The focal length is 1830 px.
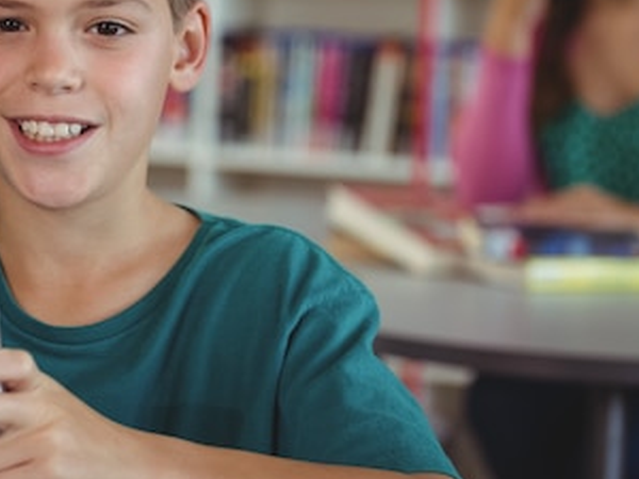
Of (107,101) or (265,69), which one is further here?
(265,69)

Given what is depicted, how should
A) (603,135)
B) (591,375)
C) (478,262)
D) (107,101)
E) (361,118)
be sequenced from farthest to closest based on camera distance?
(361,118) > (603,135) > (478,262) > (591,375) > (107,101)

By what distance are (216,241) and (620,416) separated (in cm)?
89

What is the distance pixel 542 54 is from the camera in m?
2.90

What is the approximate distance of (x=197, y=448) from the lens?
1056 mm

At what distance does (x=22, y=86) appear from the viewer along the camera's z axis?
119 cm

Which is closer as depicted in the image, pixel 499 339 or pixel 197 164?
pixel 499 339

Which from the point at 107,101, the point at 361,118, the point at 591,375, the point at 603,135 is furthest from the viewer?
the point at 361,118

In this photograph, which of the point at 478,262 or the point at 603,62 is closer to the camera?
the point at 478,262

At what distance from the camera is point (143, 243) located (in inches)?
51.4

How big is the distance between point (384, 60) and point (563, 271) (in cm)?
175

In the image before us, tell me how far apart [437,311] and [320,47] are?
195cm

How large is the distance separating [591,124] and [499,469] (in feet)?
1.84

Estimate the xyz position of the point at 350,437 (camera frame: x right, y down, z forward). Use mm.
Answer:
(19, 124, 1159)

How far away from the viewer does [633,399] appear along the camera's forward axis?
2.54m

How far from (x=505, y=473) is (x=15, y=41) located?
1.59 m

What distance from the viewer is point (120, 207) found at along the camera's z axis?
1291mm

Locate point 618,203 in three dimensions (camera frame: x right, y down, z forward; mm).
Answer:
(423, -52, 2624)

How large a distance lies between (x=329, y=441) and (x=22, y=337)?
234 mm

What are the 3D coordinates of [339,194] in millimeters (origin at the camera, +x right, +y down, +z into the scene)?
(28, -62, 2539)

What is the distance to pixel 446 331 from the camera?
6.34ft

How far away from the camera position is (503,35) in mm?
2909

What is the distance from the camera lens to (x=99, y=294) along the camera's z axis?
50.4 inches
